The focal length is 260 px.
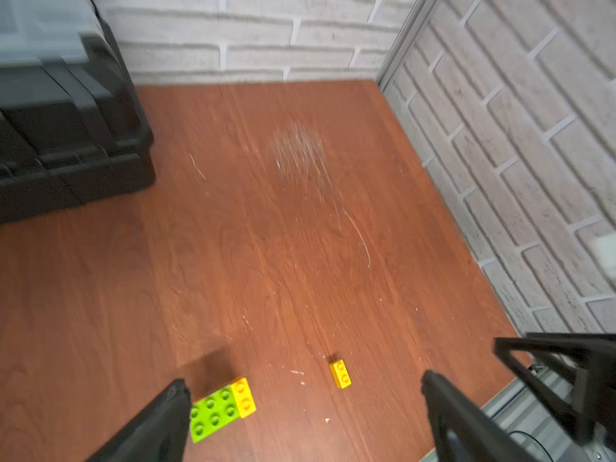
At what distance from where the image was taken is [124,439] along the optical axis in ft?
0.202

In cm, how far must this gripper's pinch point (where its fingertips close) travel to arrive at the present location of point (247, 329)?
30.4

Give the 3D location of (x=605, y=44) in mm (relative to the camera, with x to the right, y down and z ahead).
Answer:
(427, -252, 375)

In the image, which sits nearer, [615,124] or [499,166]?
[615,124]

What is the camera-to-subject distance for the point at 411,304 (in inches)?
17.99

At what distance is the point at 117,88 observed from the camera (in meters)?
0.275

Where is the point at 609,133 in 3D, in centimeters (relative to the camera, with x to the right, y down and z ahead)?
(45.4, -13.8, 38.9)

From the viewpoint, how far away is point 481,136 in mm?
546

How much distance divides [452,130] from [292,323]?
1.766 feet

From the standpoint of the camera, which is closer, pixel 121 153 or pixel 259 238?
pixel 121 153

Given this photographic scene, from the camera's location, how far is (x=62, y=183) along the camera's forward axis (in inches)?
12.29

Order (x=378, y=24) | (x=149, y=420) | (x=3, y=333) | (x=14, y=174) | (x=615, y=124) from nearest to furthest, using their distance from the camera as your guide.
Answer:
(x=149, y=420)
(x=14, y=174)
(x=3, y=333)
(x=615, y=124)
(x=378, y=24)

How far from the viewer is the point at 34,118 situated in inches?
9.92

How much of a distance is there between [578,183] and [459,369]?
35.4cm

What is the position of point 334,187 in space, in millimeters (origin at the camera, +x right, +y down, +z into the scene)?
(52, -80, 519)

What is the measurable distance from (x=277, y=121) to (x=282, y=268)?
0.308 metres

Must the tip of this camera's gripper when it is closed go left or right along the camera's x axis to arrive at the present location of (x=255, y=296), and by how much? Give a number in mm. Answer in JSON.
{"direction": "left", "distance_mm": 81}

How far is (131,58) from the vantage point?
1.499ft

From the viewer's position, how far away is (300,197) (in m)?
0.486

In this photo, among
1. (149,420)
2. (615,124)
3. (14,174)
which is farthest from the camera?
(615,124)

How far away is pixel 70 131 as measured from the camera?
0.274 meters

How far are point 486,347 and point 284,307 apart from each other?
0.389m

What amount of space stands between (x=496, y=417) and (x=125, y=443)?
568mm

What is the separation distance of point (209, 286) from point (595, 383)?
403mm

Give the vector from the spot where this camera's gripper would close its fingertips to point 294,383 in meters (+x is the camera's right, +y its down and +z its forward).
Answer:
(-0.020, 0.149, 0.267)

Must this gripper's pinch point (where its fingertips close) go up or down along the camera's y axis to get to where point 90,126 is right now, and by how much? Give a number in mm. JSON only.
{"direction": "up", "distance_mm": 156}

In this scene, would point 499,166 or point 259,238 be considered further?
point 499,166
